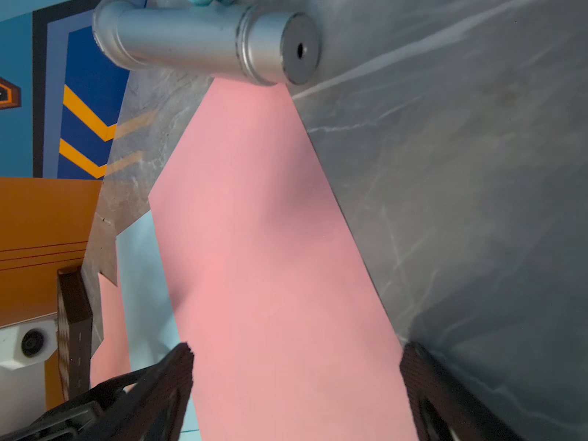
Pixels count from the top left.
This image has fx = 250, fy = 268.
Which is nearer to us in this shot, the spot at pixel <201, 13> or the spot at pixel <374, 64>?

the spot at pixel <374, 64>

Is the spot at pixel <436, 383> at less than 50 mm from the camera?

no

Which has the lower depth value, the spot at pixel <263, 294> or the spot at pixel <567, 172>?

the spot at pixel <567, 172>

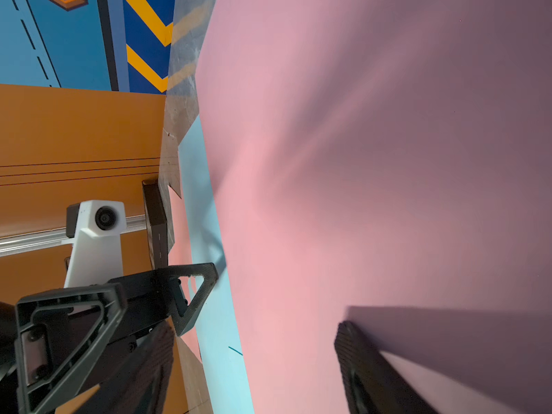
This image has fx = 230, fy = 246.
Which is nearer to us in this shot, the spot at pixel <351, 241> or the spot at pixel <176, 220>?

the spot at pixel <351, 241>

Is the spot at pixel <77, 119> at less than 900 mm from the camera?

yes

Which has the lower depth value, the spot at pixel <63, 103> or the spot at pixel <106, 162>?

the spot at pixel <63, 103>

